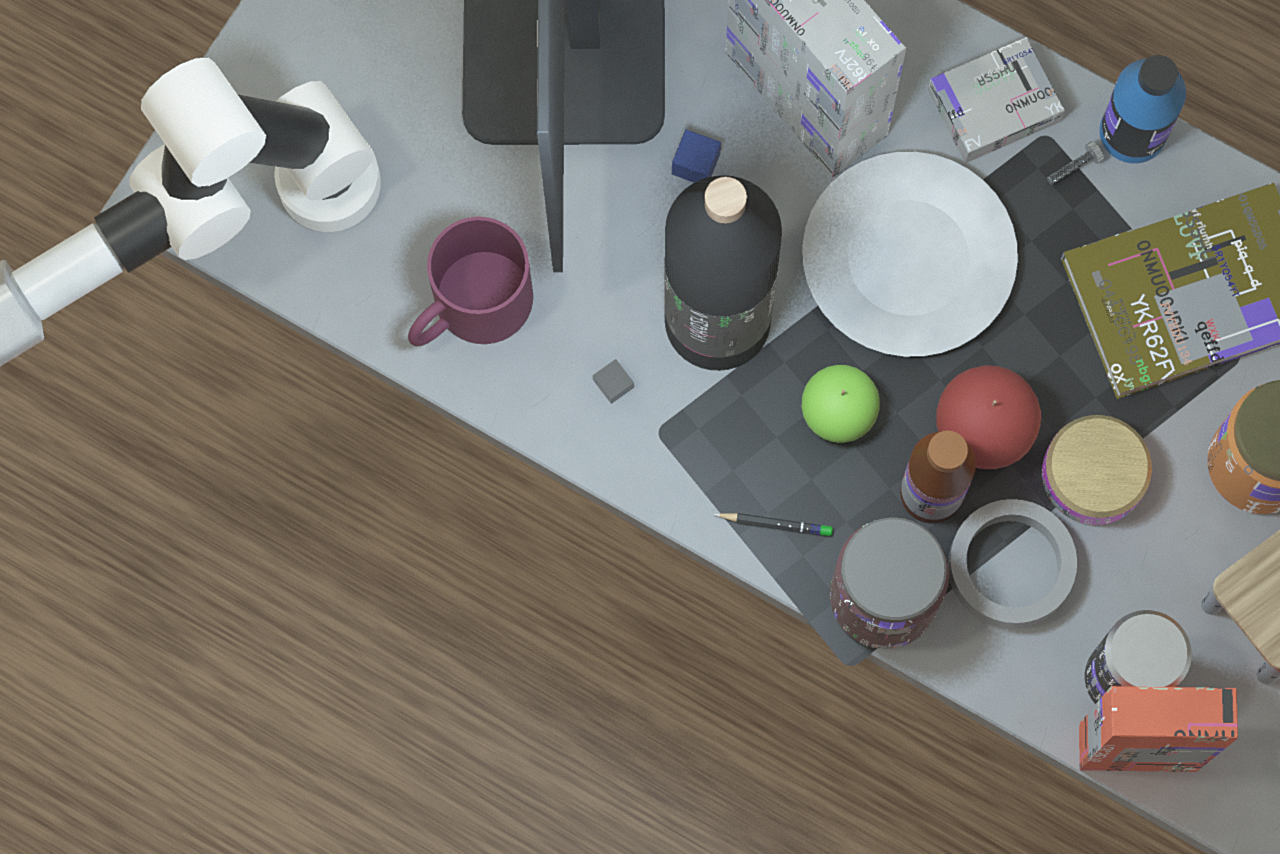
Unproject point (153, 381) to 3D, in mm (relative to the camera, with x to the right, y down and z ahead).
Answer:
(-552, -52, 3409)

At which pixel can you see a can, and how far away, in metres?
(1096, 470), 2.408 metres

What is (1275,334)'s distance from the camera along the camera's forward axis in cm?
245.3

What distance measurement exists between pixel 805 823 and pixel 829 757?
77mm

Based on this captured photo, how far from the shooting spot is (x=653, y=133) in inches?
98.84

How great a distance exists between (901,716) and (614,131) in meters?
1.02

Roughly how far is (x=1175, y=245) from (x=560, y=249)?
52.8cm

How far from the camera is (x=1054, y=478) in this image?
7.896ft

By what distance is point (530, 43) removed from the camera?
8.302ft

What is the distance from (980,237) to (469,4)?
474 millimetres

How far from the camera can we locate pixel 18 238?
3.45 m

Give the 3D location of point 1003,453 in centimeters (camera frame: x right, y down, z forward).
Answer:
(28.9, 2.1, 238.8)

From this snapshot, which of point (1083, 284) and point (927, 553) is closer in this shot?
point (927, 553)

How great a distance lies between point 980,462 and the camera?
2.40 metres

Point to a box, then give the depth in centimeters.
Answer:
(1157, 728), 221.0 centimeters

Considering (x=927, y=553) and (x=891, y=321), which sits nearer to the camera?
(x=927, y=553)

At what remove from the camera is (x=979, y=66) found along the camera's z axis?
2504 millimetres

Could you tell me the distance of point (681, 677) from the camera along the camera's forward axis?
3320mm

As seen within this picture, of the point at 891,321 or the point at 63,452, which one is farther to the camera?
the point at 63,452
